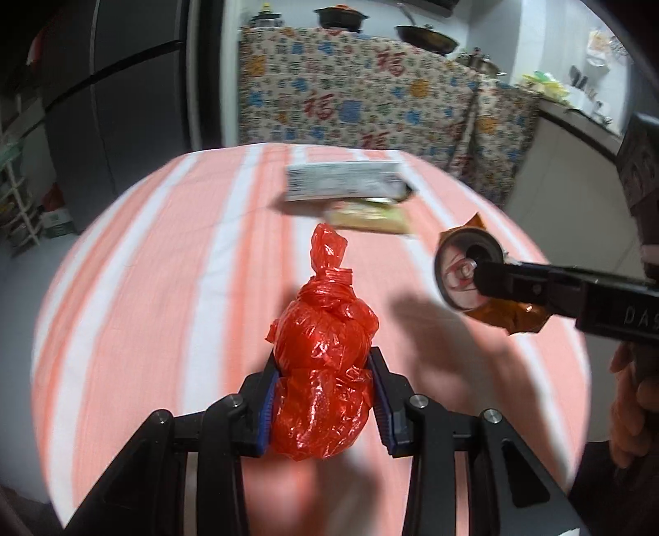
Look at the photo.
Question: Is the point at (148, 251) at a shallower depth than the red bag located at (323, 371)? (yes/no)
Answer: No

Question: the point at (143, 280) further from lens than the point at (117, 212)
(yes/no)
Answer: No

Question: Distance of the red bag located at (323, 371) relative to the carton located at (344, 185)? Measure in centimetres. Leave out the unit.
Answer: 19.6

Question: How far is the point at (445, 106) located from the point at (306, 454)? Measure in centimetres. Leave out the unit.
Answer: 115.8

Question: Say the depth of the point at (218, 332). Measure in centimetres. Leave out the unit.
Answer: 17.1

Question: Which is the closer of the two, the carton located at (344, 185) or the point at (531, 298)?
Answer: point at (531, 298)

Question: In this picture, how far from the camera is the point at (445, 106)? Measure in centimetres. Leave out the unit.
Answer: 75.8

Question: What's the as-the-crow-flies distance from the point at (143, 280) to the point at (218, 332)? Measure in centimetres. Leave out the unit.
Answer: 10.2

